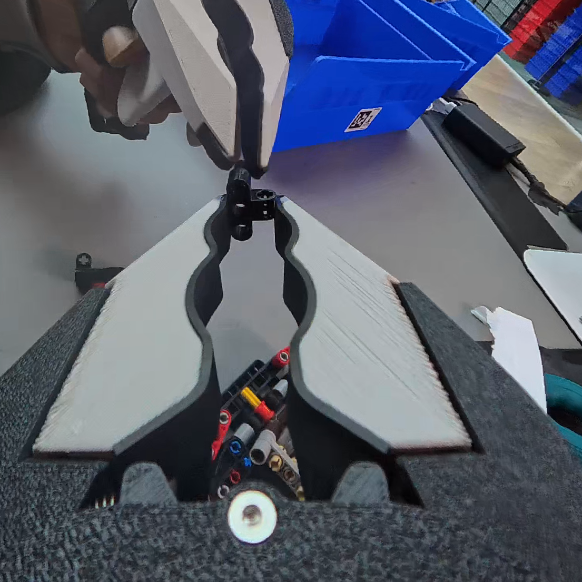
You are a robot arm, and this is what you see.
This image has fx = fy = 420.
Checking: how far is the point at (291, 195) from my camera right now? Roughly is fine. 0.35 m
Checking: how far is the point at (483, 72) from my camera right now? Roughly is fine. 3.71 m
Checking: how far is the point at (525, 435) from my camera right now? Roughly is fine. 0.07 m
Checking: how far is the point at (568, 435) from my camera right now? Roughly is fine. 0.29 m
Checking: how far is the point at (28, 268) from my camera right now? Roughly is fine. 0.22 m
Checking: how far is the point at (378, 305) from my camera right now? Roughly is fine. 0.09 m
